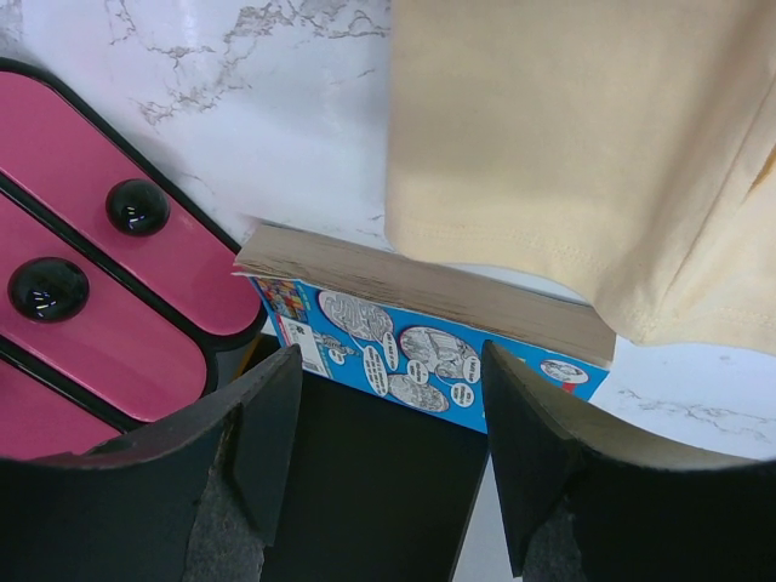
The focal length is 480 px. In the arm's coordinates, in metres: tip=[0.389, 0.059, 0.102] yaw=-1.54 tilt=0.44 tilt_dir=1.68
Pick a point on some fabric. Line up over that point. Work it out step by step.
Fabric: at (583, 142)
Where the gripper would land: (468, 205)
Gap right in the image ≈ 0.034 m
Gap up in the image ≈ 0.033 m
Image right, in the arm's axes = (cos(yaw), sin(yaw)) = (cos(-1.54), sin(-1.54)) = (0.031, -1.000)
Image up, in the arm's axes = (-sin(yaw), cos(yaw)) = (1.000, 0.031)
Move = gap right * image right + gap up * image up = 0.034 * (0.031, -1.000) + 0.033 * (1.000, 0.031) = (0.034, -0.033) m
New position = tip + move = (0.389, 0.059) + (0.034, -0.033) = (0.423, 0.026) m
Distance to move = sqrt(0.034^2 + (-0.033)^2) = 0.047 m
Lined up already (within 0.02 m)? 0.047 >= 0.02, so no
